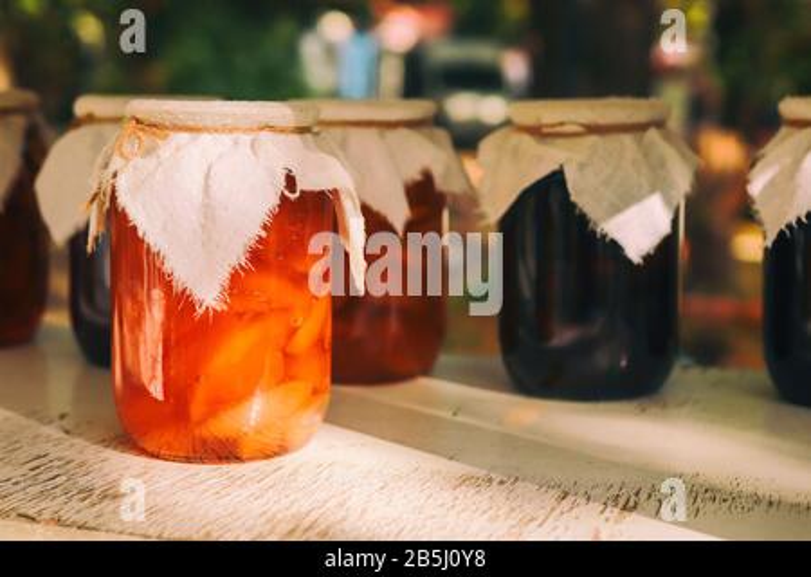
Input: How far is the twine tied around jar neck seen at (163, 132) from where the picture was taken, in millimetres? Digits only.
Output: 949
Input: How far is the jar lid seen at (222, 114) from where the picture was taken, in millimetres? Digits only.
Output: 936
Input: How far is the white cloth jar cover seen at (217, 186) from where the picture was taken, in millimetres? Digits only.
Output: 929
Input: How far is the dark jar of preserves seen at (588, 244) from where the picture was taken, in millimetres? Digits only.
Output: 1073
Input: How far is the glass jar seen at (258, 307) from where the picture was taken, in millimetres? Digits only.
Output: 950
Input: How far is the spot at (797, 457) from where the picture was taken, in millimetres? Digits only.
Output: 996
